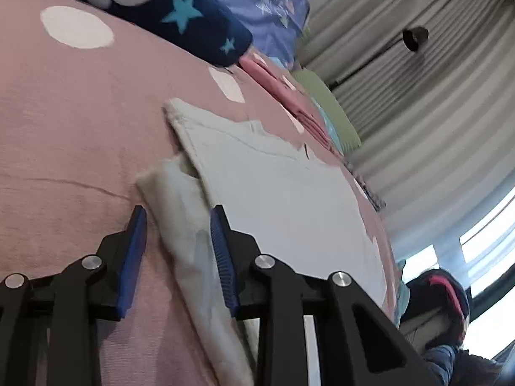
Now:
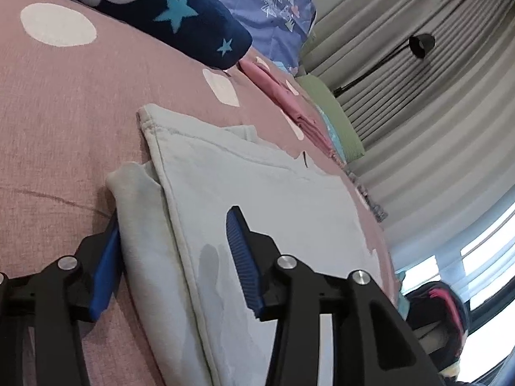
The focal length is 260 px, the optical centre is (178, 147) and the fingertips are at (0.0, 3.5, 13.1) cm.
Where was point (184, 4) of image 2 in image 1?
[190, 5]
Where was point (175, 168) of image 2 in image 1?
[205, 154]
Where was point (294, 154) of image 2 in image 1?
[297, 146]
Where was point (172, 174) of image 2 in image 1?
[204, 159]
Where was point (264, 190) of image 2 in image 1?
[272, 177]
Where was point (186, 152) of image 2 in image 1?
[211, 141]
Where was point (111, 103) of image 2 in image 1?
[137, 100]
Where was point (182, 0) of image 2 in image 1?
[187, 2]
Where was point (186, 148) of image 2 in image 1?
[210, 137]
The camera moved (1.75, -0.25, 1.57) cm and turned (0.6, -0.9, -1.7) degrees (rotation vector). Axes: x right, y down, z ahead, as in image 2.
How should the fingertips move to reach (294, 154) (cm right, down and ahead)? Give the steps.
Same point in image 1: (297, 146)
Lens distortion: small
Without the rotation = (297, 146) rotated by (-0.6, 0.9, 1.7) degrees = (302, 152)
Shift in x = 302 − 294 = 8 px, too small to triangulate
Estimated depth ≈ 33.1 cm
Right of the camera ≈ 16.0 cm
Down from the camera ≈ 1.0 cm
From the fingertips = (right, down, depth) − fingertips = (16.0, 1.0, 33.1) − (0.0, 3.5, 13.1) = (16.0, -2.5, 20.0) cm
Between the fingers? no
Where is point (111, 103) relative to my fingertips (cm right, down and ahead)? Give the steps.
Same point in image 1: (137, 100)
Lens distortion: small
Without the rotation = (137, 100) rotated by (-0.6, 0.9, 1.7) degrees = (143, 102)
Shift in x = 143 − 111 = 32 px
Pixels from centre = 143 − 178 = -35 px
Depth = (focal length × move right − pixels from centre × move ahead) ÷ shift = (260 × 1.75 − (-35) × 1.57) ÷ 32 = (455 − (-54.95)) ÷ 32 = 509.95 ÷ 32 = 15.9 cm
Right of the camera = (x − centre x) × depth ÷ focal length = (111 − 178) × 15.9 ÷ 260 = -4.1 cm
Down from the camera = (y − centre y) × depth ÷ focal length = (103 − 147) × 15.9 ÷ 260 = -2.7 cm
From the fingertips = (right, down, depth) − fingertips = (-4.1, -2.7, 15.9) − (0.0, 3.5, 13.1) = (-4.1, -6.2, 2.8) cm
Between the fingers? no
